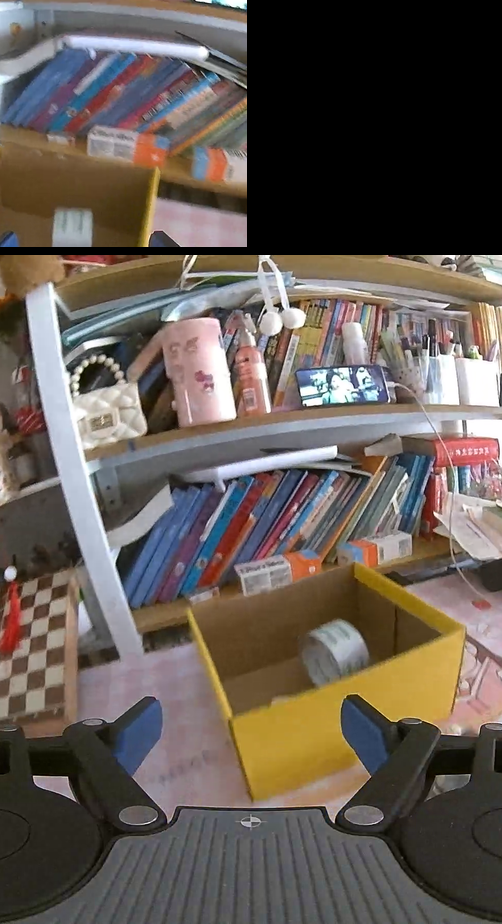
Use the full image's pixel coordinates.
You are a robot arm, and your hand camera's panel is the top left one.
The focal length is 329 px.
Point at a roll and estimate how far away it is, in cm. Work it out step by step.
Location: (73, 241)
Edges: (52, 240), (92, 242)
Apparent size = √((92 − 52)² + (242 − 240)²) = 40 px
Physical size ≈ 4.6 cm
Distance from the camera = focal length × physical size / apparent size = 329 × 4.6 / 40 = 37.8 cm
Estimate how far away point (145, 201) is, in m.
0.442
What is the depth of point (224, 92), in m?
0.535
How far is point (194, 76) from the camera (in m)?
0.538
